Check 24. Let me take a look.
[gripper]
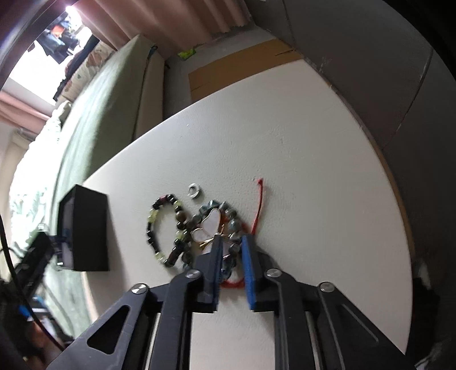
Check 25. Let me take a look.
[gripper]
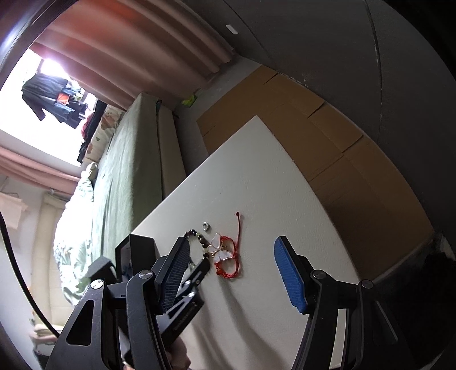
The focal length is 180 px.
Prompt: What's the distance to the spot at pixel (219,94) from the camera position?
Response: 1187 millimetres

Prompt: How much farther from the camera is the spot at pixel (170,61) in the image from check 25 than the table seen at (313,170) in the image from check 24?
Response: 893 millimetres

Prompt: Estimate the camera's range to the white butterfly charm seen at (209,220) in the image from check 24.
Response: 134 millimetres

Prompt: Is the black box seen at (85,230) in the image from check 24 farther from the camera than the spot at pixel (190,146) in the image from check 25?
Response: no

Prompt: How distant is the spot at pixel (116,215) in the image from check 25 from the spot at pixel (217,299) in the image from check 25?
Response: 568 millimetres

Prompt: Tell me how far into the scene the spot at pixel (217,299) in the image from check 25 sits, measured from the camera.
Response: 213 millimetres

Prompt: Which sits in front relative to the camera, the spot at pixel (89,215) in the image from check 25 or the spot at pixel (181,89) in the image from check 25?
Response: the spot at pixel (89,215) in the image from check 25

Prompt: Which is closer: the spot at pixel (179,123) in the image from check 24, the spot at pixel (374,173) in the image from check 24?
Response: the spot at pixel (374,173) in the image from check 24

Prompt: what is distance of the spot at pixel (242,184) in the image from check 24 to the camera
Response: 140 millimetres

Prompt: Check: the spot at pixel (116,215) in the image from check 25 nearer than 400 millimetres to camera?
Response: no

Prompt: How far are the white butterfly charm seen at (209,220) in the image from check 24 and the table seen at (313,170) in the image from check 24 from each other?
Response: 88 millimetres

